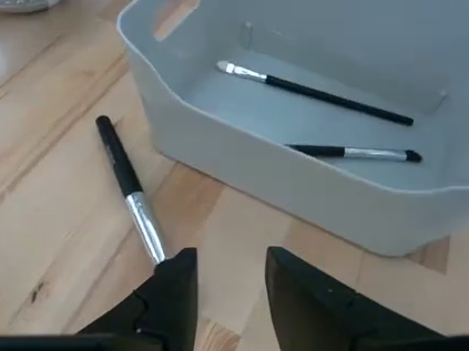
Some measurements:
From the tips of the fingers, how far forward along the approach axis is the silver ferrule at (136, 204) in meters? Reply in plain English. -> I'd say 0.099 m.
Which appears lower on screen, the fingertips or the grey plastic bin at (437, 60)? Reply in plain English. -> The fingertips are lower in the shot.
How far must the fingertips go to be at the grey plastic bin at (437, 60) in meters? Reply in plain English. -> I estimate 0.213 m.
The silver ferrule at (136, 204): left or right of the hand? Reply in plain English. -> Left, I think.
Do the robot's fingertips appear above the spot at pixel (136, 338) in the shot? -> Yes.
